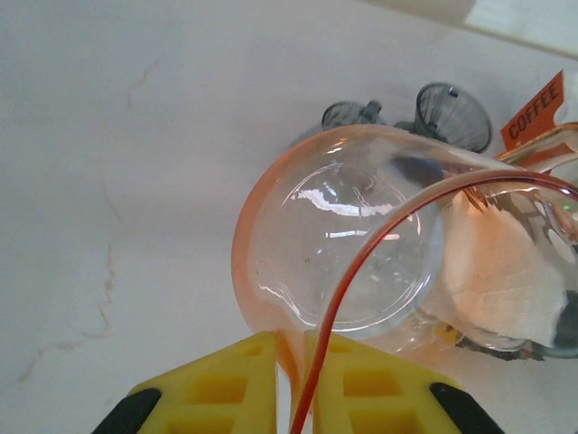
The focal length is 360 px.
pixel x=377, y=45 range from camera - 0.566 m
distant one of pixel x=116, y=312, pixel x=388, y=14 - pixel x=388, y=14
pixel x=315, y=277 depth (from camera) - 0.158 m
